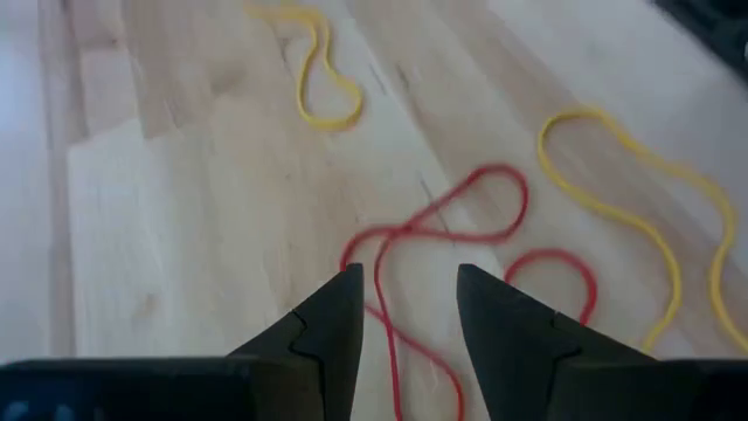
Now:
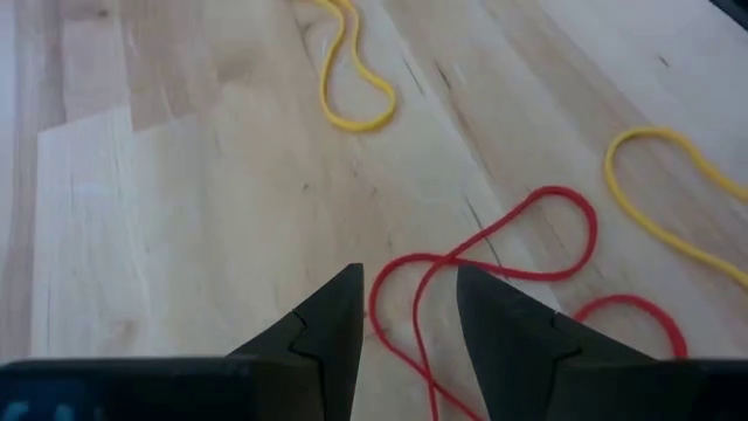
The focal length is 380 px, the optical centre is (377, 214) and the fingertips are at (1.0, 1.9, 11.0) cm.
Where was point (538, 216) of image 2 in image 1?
[480, 189]
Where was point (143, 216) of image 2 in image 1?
[156, 211]
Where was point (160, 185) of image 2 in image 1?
[168, 184]
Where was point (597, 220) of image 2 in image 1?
[529, 188]
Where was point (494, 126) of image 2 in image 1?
[445, 116]
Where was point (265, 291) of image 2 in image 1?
[257, 266]
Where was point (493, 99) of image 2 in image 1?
[445, 94]
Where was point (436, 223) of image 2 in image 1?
[396, 201]
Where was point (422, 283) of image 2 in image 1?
[382, 249]
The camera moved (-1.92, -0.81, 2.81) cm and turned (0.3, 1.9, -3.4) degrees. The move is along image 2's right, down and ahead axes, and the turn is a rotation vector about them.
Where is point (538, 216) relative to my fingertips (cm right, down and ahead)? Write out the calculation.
Same point in image 1: (480, 189)
Lens distortion: small
Without the rotation = (480, 189) rotated by (-0.3, -1.9, 3.4) degrees = (468, 197)
Disparity in x = 468 - 538 = -70 px
Pixels from centre = 468 - 377 = 91 px
Depth = (focal length * move right - pixels from centre * move ahead) / disparity = (380 * (-1.92) - 91 * 2.81) / (-70) = (-729.6 - 255.71) / (-70) = -985.31 / (-70) = 14.1 cm
Right of the camera = (x - centre x) * depth / focal length = (538 - 377) * 14.1 / 380 = 6.0 cm
Down from the camera = (y - centre y) * depth / focal length = (216 - 214) * 14.1 / 380 = 0.1 cm
Offset = (right, down, depth) - fingertips = (6.0, 0.1, 14.1) - (1.0, 1.9, 11.0) = (5.0, -1.8, 3.1) cm
Between the fingers? no
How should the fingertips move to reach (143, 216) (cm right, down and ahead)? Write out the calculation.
Same point in image 1: (156, 211)
Lens distortion: small
Without the rotation = (156, 211) rotated by (-0.3, -1.9, 3.4) degrees = (139, 199)
Disparity in y = 199 - 216 = -17 px
Pixels from centre = 199 - 214 = -15 px
Depth = (focal length * move down - pixels from centre * move ahead) / disparity = (380 * (-0.81) - (-15) * 2.81) / (-17) = (-307.8 - (-42.15)) / (-17) = -265.65 / (-17) = 15.6 cm
Right of the camera = (x - centre x) * depth / focal length = (143 - 377) * 15.6 / 380 = -9.6 cm
Down from the camera = (y - centre y) * depth / focal length = (216 - 214) * 15.6 / 380 = 0.1 cm
Offset = (right, down, depth) - fingertips = (-9.6, 0.1, 15.6) - (1.0, 1.9, 11.0) = (-10.6, -1.8, 4.6) cm
Between the fingers? no
